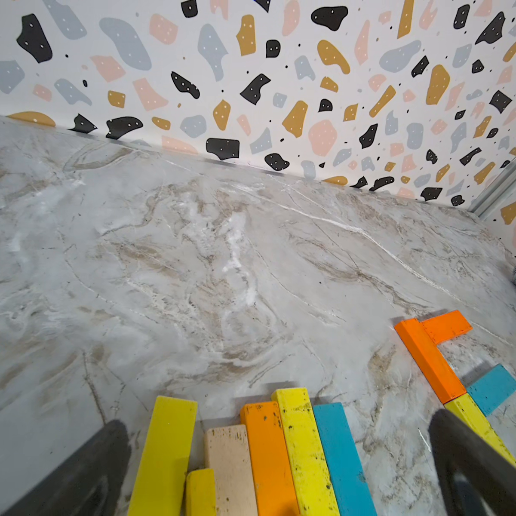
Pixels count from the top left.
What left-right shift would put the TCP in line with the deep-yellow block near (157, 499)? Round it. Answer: 7 cm left
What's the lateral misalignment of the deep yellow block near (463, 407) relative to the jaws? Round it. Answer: 20 cm right
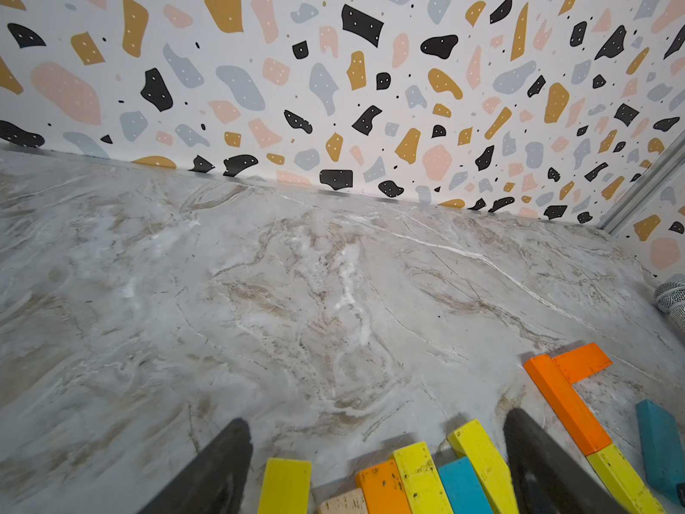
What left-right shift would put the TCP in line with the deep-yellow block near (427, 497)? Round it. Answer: 4 cm right
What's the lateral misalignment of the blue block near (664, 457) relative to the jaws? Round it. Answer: 29 cm right
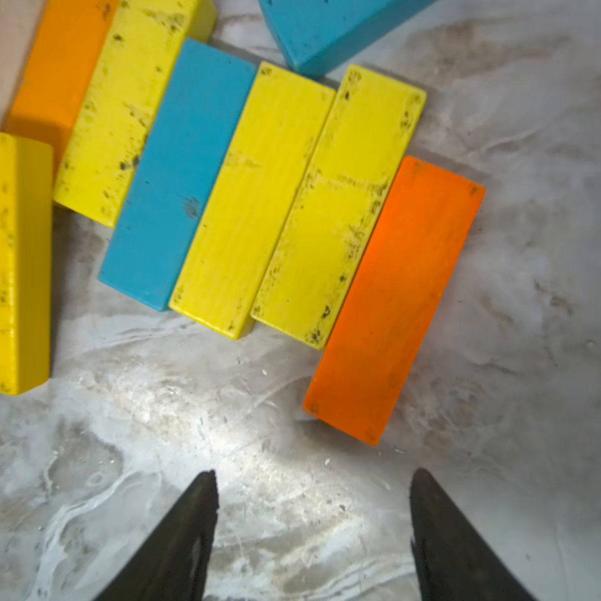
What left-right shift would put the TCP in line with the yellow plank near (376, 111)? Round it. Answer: 2 cm right
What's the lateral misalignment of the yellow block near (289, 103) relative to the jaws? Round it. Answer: 1 cm left
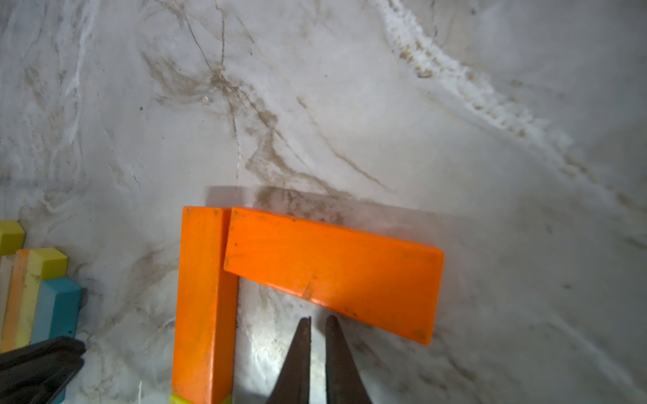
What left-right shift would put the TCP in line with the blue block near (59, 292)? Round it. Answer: 20 cm left
